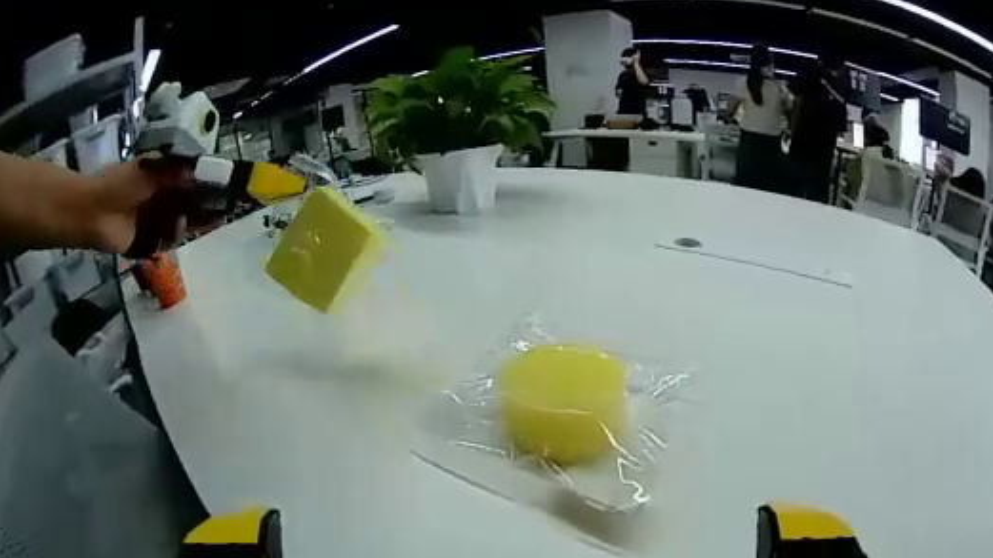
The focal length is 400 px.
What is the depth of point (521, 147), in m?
0.725
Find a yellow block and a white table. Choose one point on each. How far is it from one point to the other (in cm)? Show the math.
Yellow block: at (561, 398), depth ≈ 22.6 cm
White table: at (824, 402), depth ≈ 24.2 cm
Difference in the image plane ≈ 21.2 cm
Depth difference = 24.2 - 22.6 = 1.6 cm
Distance = sqrt(difference in the image plane^2 + depth difference^2) = sqrt(21.2^2 + 1.6^2) = 21.3 cm
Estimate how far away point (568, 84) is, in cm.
499.8
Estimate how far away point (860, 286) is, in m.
0.394
